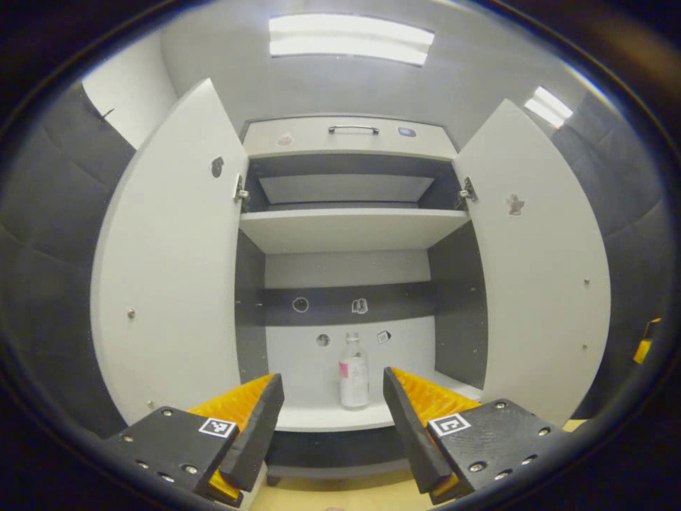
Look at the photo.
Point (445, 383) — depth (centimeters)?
48.0 centimeters.

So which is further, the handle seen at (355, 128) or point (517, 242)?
The handle seen at (355, 128).

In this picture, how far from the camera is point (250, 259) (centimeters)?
51.4 centimeters.

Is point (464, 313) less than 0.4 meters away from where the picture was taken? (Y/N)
N.

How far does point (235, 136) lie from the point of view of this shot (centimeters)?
36.3 centimeters.

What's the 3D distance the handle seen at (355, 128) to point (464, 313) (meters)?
0.581 meters.

